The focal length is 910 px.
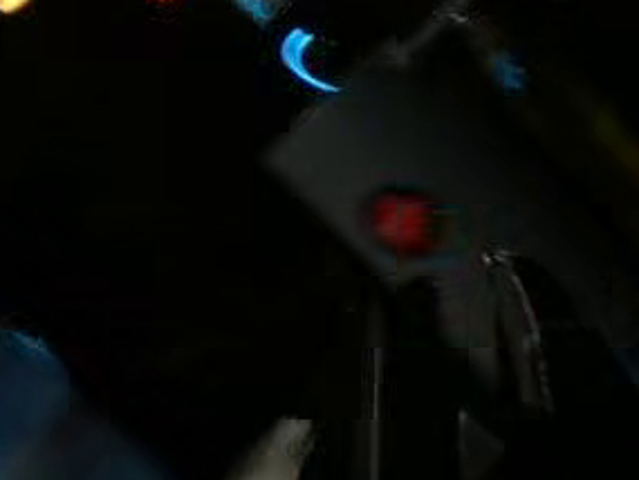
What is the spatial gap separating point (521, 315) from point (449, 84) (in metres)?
0.434

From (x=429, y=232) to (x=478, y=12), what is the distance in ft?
0.489

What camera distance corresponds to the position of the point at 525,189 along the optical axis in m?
0.515

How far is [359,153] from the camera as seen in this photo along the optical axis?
1.634 ft

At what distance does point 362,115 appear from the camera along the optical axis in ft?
1.623

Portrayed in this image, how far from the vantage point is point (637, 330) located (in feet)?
1.738

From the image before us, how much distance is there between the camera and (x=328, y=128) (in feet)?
1.634

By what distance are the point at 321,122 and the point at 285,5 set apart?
6.78 inches

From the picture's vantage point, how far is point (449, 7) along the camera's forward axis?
18.03 inches

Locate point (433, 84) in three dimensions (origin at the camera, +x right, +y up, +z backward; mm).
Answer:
(65, 90, -506)

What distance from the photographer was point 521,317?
9.2 centimetres

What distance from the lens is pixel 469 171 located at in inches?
19.76

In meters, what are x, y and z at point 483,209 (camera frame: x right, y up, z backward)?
(0.092, 0.018, -0.500)

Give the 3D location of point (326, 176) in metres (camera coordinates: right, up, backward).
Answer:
(0.004, 0.037, -0.505)

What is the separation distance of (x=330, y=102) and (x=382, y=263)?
95mm

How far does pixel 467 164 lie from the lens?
50.2 cm
